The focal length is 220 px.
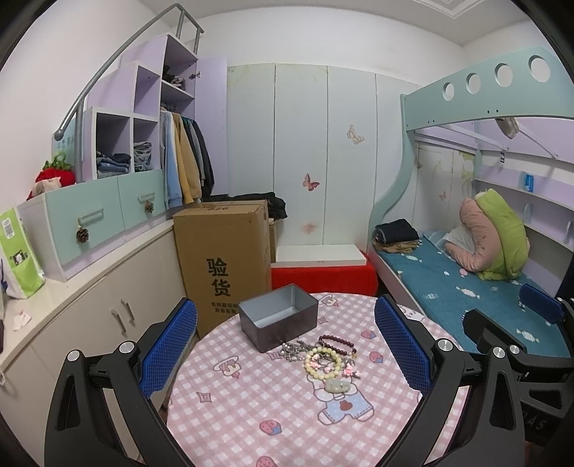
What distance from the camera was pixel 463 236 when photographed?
124.2 centimetres

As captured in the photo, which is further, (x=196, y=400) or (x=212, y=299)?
(x=212, y=299)

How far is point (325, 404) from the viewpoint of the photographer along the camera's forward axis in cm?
27.1

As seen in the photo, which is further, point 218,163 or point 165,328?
point 218,163

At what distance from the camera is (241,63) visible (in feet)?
4.292

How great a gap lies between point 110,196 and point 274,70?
1.439m

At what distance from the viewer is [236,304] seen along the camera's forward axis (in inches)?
44.97

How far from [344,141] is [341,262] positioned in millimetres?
894

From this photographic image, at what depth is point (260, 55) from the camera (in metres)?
1.283

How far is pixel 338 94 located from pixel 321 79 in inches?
6.89

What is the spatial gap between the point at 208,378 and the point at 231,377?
41 millimetres

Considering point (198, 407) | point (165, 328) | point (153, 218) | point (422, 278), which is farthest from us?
point (422, 278)

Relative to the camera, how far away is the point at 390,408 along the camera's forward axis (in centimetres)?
24.0

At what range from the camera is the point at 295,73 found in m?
1.338

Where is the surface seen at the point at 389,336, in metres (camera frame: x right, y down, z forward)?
(0.050, 0.046, 0.089)

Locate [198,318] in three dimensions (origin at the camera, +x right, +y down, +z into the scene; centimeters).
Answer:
(-50.2, 47.0, 119.5)

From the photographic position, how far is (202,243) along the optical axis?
40.43 inches
